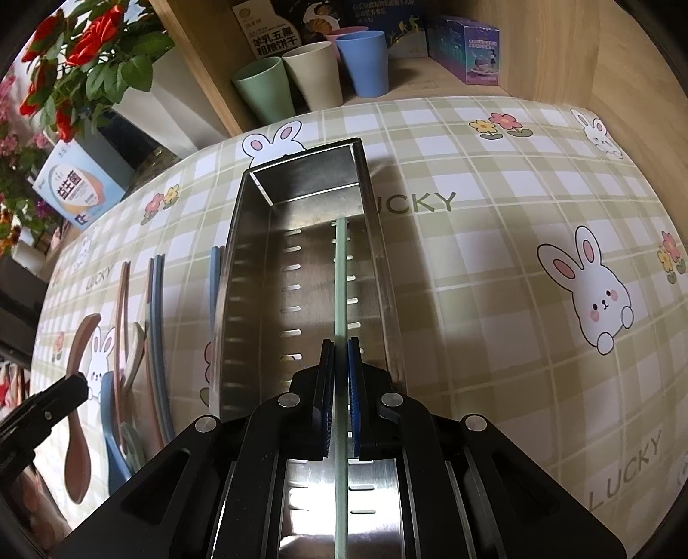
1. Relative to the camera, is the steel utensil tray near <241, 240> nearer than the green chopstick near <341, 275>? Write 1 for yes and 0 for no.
0
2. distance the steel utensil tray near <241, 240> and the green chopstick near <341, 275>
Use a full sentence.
A straight line from the steel utensil tray near <241, 240> to the green chopstick near <341, 275> would be 2.9in long.
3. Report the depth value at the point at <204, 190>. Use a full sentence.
From the viewpoint of this photo, the point at <204, 190> is 10.4in away.
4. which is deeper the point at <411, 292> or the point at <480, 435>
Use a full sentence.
Of the point at <411, 292> and the point at <480, 435>, the more remote from the camera is the point at <411, 292>.
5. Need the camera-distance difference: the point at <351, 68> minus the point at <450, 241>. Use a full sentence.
The point at <351, 68> sits deeper in the scene than the point at <450, 241>, by 4.5in.
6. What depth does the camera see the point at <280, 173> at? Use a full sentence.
The distance between the lens and the point at <280, 173> is 7.6in.
